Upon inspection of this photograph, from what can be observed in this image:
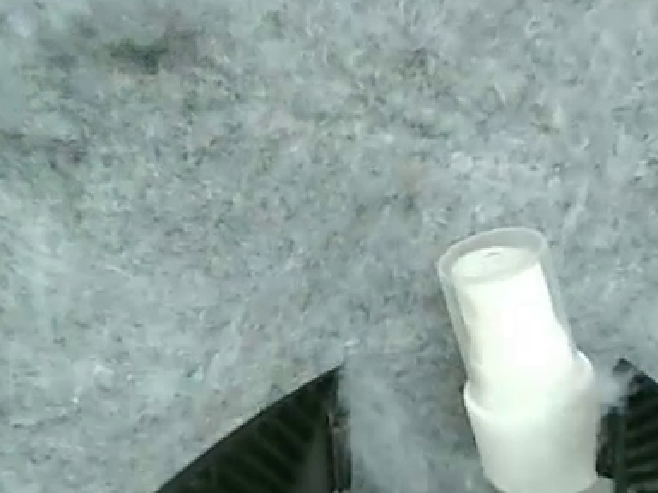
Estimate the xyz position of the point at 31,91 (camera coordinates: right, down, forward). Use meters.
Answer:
(-0.047, -0.024, 0.127)

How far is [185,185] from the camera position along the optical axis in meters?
0.13

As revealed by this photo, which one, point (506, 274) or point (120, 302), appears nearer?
point (506, 274)

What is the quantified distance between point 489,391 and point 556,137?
4.3 centimetres

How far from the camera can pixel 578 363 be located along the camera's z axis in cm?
12.5

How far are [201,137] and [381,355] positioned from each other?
0.162 feet

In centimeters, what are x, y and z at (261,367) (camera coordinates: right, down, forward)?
(-1.2, 2.2, 14.1)

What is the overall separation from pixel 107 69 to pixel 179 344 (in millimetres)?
48

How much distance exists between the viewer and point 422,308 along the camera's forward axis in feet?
0.45

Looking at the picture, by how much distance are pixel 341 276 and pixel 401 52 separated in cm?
3.9

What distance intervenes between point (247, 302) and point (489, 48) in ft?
0.19

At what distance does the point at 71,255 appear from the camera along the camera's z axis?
13.5 cm

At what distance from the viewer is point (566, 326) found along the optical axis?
0.14 metres

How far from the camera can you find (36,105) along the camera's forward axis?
0.418 ft

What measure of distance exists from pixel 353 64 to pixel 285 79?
0.01 metres

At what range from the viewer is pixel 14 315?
0.458ft

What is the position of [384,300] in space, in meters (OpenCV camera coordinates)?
(0.010, 0.010, 0.136)

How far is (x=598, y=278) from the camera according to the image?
133 millimetres

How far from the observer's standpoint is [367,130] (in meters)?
0.13
